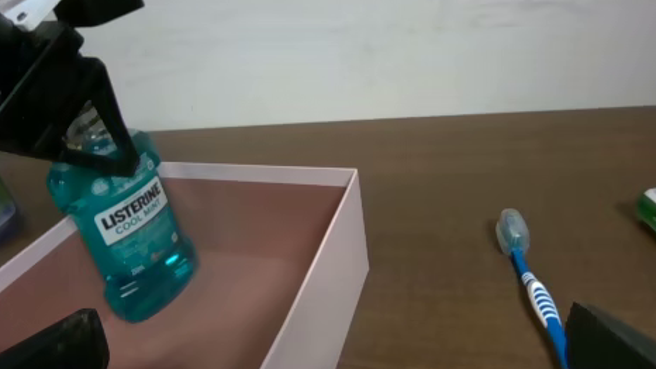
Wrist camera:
How far left or right should I steer the arm to line up with the toothbrush at column 511, row 224? 14.6 centimeters to the right
Give me the fingertip distance to the mouthwash bottle at column 117, row 207. 25.1 centimeters
What is the projected distance from the fingertips to the toothbrush at column 511, row 224 along the approach direction? 23.6 centimeters
